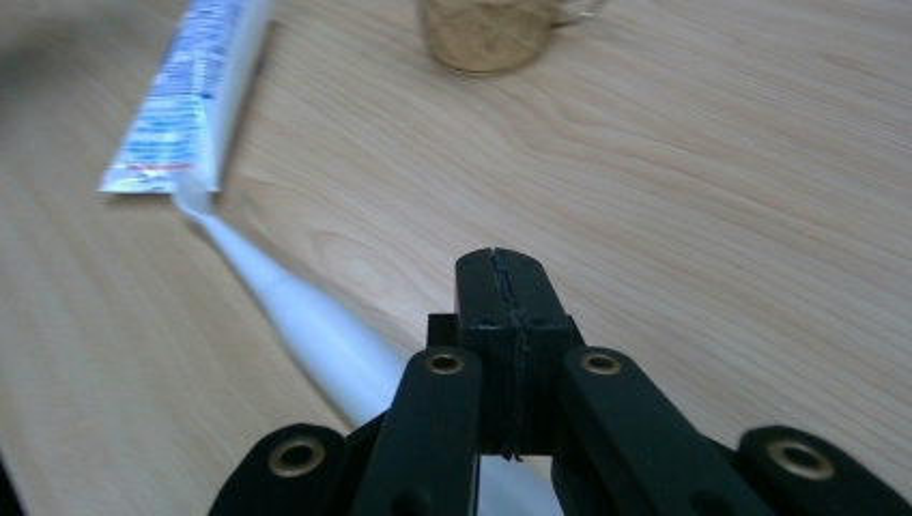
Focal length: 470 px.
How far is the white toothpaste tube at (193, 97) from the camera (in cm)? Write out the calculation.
True span ≈ 4.3 cm
Edge pixels: (150, 84), (236, 111)
Apparent span = √((236 - 150)² + (111 - 84)²) = 90 px
Depth = focal length · true span / apparent span = 470 · 4.3 / 90 = 22.5 cm
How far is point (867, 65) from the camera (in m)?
0.217
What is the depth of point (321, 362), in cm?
16.5
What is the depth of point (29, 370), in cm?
17.9
